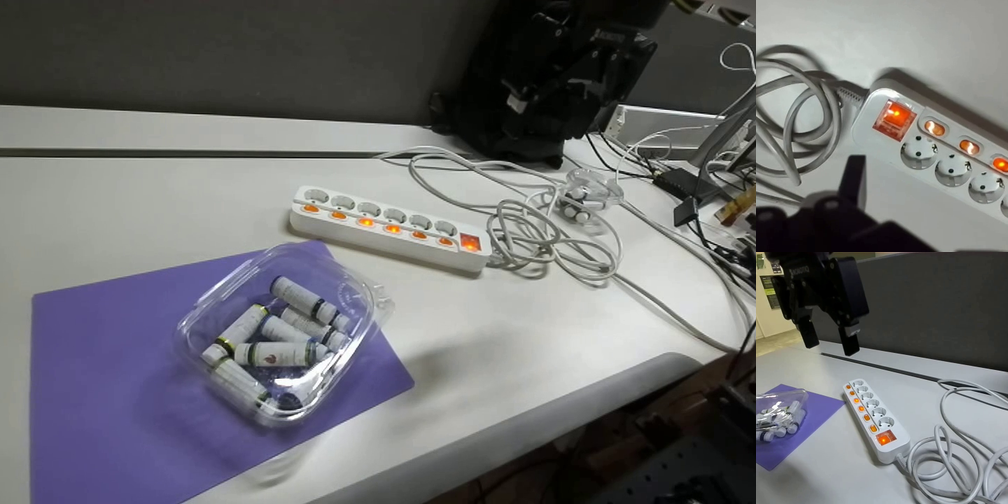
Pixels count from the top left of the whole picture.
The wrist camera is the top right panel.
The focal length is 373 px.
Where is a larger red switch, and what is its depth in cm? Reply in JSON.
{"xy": [896, 116], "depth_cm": 37.7}
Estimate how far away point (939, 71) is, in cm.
39.4
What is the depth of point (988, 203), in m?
0.418
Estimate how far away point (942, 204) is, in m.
0.460
